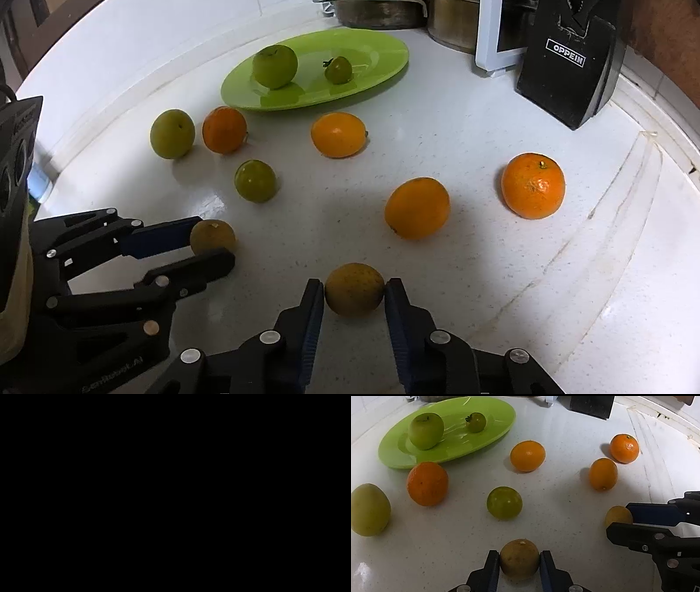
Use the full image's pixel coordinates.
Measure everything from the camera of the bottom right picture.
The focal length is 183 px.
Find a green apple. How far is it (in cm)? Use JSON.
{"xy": [425, 430], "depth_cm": 18.5}
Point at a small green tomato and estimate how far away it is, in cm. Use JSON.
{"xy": [476, 421], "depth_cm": 22.2}
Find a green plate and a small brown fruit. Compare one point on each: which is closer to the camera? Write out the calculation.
Green plate: at (492, 409), depth ≈ 27.3 cm
Small brown fruit: at (519, 567), depth ≈ 10.9 cm
Depths: 10.9 < 27.3
Closer to the camera: small brown fruit
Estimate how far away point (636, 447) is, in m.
0.191
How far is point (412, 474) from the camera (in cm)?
14.2
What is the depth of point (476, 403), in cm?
29.1
